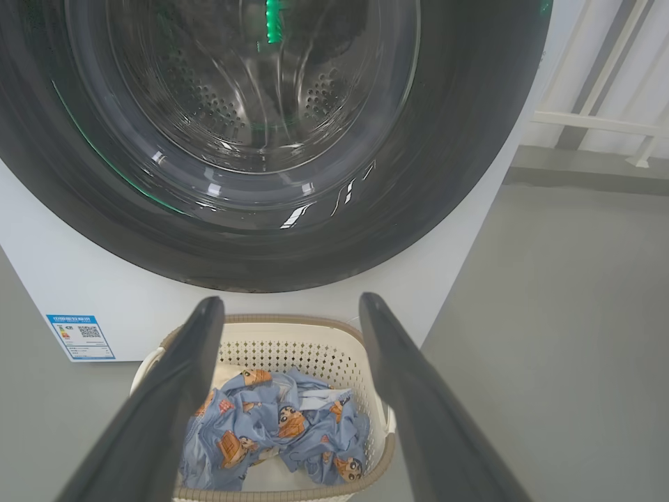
The camera's distance to point <329, 478> comes out to 406mm.
The vector from point <329, 478> to point <224, 265> has a length of 276mm.
From the viewpoint of this photo, point <200, 222> is 354mm away.
Point <664, 235> is at a depth of 1073mm.
Looking through the camera, point <224, 265> is about 376mm away.
